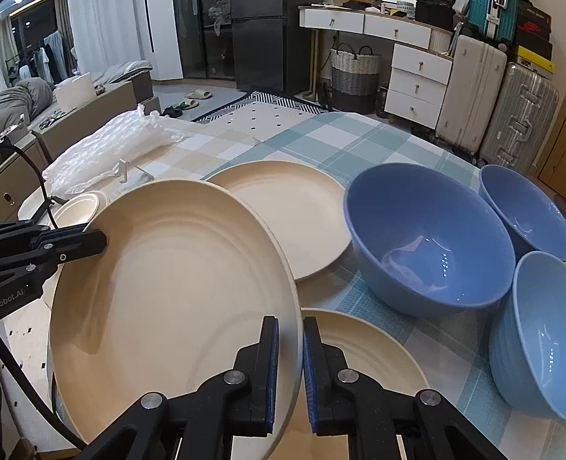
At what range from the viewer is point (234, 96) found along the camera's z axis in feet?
6.919

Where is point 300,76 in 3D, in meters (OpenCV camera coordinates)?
(0.142, -1.286, 1.977)

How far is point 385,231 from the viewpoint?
0.917ft

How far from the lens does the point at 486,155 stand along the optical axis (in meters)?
1.329

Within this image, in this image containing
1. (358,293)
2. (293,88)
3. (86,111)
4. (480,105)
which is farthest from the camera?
(293,88)

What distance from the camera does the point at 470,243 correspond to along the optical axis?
242 mm

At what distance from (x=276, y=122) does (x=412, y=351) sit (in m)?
1.732

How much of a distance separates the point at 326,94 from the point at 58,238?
7.242 feet

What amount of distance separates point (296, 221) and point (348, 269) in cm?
8.6

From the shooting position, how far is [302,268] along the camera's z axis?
0.279 meters

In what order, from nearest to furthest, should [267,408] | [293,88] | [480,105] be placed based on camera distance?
[267,408] → [480,105] → [293,88]

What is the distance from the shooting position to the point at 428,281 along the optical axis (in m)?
0.255

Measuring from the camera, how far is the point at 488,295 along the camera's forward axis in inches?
6.56

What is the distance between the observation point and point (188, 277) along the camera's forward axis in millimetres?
156

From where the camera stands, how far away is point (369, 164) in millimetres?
422

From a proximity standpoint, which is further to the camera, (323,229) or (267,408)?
(323,229)

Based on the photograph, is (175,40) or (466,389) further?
(175,40)

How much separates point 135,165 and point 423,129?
5.660ft

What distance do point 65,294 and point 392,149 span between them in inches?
20.36

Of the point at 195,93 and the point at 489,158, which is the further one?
the point at 195,93

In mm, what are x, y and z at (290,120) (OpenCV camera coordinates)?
(51, -748, 1730)

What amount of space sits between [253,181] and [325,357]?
1.023 ft

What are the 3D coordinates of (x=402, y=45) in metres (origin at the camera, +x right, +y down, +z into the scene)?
(0.735, -1.197, 1.279)
